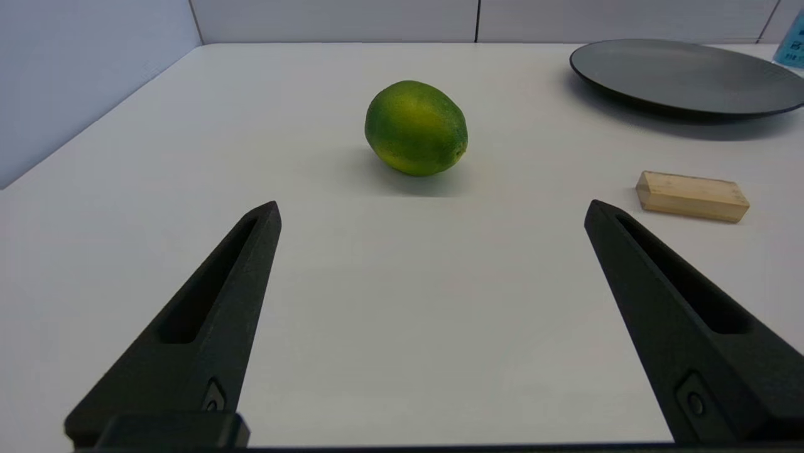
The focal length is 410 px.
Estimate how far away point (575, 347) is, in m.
0.203
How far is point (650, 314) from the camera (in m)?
0.090
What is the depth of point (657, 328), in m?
0.087
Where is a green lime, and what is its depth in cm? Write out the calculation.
Location: (415, 126)
Endpoints: (375, 95), (456, 163)
Apparent size = sqrt((456 - 375)^2 + (163 - 95)^2) = 106 px
True size ≈ 7.6 cm
Distance from the camera = focal length * true size / apparent size = 410 * 7.6 / 106 = 29.4 cm
